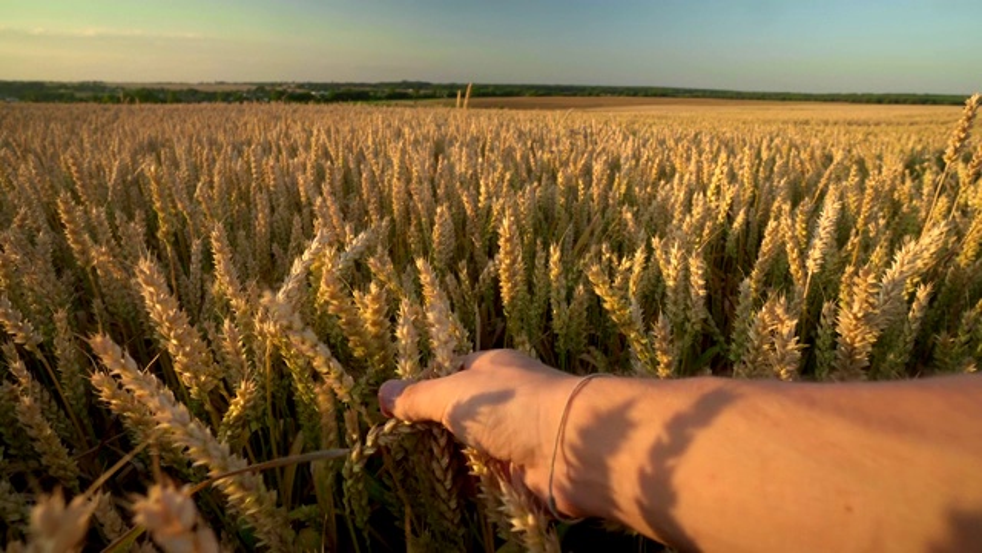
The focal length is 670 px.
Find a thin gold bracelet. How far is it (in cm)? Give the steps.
Pixel: (556, 446)
Edge pixels: (553, 515), (583, 377)
Size in pixels = sqrt((583 - 553)^2 + (515 - 377)^2) = 141 px
Real size: about 6.0 cm
Depth = focal length * real size / size in pixels = 670 * 6.0 / 141 = 28.5 cm
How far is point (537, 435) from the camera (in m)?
0.301
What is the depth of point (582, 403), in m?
0.285
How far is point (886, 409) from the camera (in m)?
0.241
